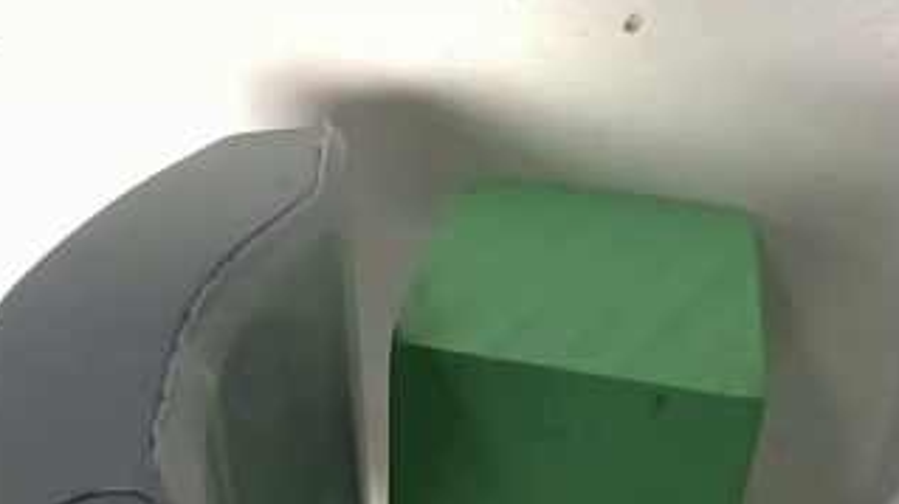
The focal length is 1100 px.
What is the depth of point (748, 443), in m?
0.12
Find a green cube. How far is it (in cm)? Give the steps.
Position in the image: (584, 378)
Endpoints: (393, 373), (762, 391)
Size in pixels = sqrt((762 - 393)**2 + (391 - 373)**2) = 369 px
Real size ~ 3.9 cm
Distance = focal length * real size / size in pixels = 1100 * 3.9 / 369 = 11.6 cm
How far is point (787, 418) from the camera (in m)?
0.16
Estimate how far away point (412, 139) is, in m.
0.15
